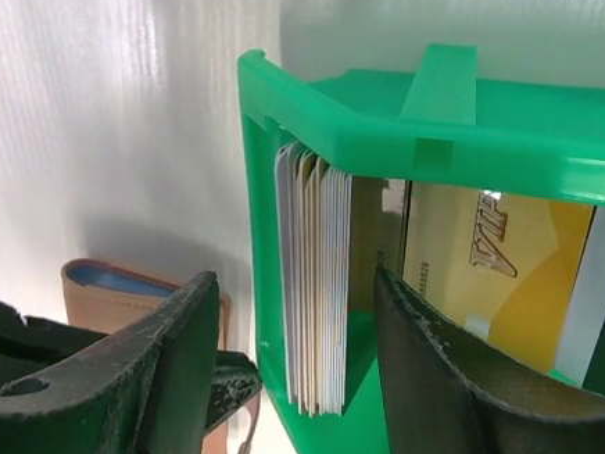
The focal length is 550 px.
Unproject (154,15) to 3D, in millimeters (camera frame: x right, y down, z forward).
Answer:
(-50, -71, 181)

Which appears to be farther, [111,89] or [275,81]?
[111,89]

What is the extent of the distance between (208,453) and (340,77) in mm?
198

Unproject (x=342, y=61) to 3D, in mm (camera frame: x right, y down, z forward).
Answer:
(13, -53, 172)

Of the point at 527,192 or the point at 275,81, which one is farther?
the point at 275,81

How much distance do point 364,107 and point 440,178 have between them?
0.04 metres

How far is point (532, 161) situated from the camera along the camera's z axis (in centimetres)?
9.6

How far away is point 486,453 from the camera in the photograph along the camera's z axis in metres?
0.06

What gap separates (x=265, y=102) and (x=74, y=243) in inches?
5.91

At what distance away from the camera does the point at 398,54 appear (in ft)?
0.54

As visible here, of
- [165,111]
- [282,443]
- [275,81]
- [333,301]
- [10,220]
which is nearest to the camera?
[275,81]

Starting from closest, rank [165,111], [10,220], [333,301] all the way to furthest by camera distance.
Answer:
[333,301]
[165,111]
[10,220]

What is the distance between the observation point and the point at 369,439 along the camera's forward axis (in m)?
0.17

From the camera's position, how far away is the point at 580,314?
0.17m

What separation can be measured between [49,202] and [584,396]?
223 millimetres

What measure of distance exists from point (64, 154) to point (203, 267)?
73mm

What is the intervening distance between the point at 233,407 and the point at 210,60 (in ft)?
0.40

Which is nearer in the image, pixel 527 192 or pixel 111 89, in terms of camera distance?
pixel 527 192

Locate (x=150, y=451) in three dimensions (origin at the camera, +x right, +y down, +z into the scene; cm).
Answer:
(-2.2, 3.3, 8.1)

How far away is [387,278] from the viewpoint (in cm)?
13.6

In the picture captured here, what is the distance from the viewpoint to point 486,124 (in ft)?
0.42

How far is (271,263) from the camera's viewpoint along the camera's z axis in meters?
0.17

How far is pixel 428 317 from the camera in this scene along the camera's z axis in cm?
10.8
